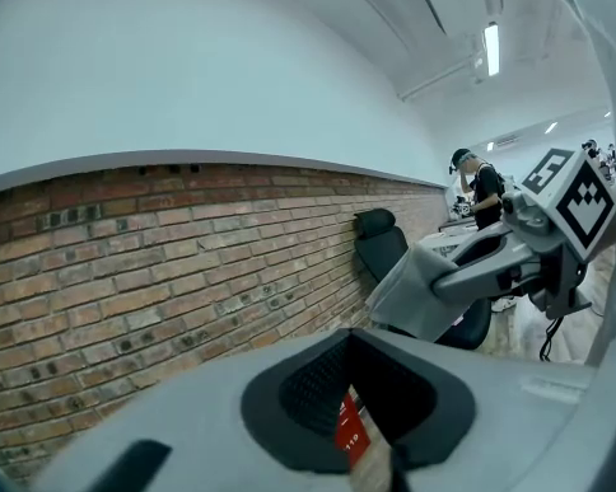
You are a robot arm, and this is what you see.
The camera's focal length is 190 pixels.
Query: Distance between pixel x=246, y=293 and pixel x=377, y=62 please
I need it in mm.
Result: 3097
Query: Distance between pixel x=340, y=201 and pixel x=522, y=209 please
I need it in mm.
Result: 1063
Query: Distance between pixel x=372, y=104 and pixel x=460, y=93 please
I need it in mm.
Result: 2624
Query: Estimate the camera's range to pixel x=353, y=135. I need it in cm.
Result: 112.5
